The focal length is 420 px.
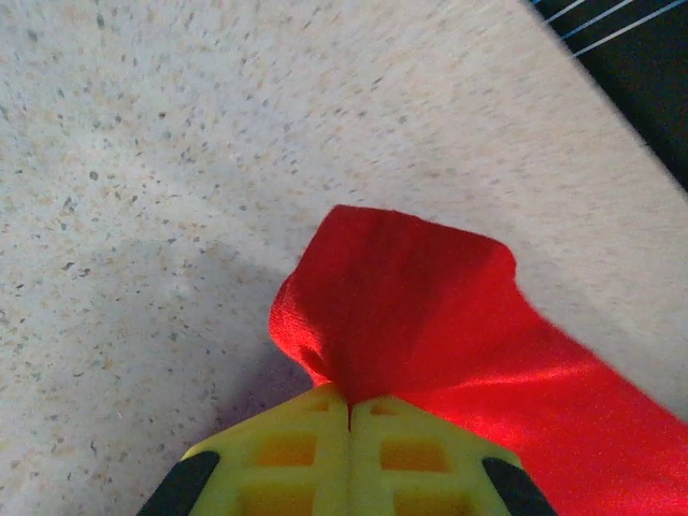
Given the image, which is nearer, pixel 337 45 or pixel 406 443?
pixel 406 443

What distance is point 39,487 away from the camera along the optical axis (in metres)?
0.166

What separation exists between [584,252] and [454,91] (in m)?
0.161

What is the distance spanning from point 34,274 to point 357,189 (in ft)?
0.504

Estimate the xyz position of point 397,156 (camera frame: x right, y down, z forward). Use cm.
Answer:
(3.1, -5.9, 24.4)

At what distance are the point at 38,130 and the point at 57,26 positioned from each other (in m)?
0.045

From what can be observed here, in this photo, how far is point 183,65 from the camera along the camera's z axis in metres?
0.193

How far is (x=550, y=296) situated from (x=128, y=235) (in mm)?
273

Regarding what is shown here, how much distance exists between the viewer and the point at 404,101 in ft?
0.813

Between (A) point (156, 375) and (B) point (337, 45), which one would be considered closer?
(A) point (156, 375)

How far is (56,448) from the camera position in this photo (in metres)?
0.168

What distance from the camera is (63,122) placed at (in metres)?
0.172

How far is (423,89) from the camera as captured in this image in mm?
254

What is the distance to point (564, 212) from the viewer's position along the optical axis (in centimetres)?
30.9

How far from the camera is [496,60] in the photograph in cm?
28.2

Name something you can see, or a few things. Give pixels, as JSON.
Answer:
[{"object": "bright red soft-cloth t-shirt", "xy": [430, 312]}]

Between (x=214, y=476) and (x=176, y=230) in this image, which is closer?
(x=214, y=476)

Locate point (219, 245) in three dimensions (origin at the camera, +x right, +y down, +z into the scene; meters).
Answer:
(-0.059, -0.006, 0.199)
